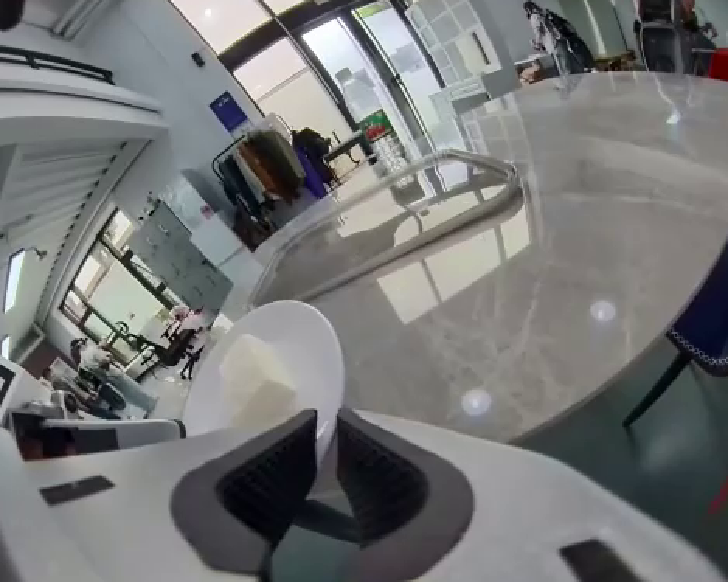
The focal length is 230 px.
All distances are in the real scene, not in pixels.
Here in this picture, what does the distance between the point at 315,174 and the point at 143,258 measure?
8.277ft

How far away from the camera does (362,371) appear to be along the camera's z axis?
152mm

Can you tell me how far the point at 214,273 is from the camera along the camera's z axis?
2639 millimetres

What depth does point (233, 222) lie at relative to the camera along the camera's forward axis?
2517mm

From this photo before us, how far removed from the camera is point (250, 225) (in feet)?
8.23

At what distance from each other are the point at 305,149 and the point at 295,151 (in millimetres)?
118

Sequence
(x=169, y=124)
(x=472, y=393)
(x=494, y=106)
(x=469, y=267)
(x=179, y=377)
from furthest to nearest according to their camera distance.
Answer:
(x=179, y=377), (x=169, y=124), (x=494, y=106), (x=469, y=267), (x=472, y=393)

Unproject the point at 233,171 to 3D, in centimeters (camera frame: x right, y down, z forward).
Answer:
(-143.0, -137.0, 219.9)

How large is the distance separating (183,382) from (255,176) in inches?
108.26

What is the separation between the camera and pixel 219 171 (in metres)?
2.26

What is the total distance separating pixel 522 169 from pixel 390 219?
167 mm

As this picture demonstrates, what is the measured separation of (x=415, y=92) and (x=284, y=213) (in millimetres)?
2568

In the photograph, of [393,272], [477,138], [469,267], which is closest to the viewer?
[469,267]

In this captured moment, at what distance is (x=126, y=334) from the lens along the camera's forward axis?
1.86 m

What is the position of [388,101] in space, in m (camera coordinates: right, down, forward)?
(0.432, -2.655, 2.792)

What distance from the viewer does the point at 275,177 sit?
2.38 m

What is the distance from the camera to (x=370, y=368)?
15.1 cm

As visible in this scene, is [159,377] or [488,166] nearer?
[488,166]

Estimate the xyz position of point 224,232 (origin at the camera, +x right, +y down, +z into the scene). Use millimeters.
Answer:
(-1607, -701, 2364)

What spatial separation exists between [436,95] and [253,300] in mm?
3348

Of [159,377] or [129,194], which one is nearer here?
[129,194]

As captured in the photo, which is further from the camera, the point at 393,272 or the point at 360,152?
the point at 360,152

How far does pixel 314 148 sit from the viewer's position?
7.962ft
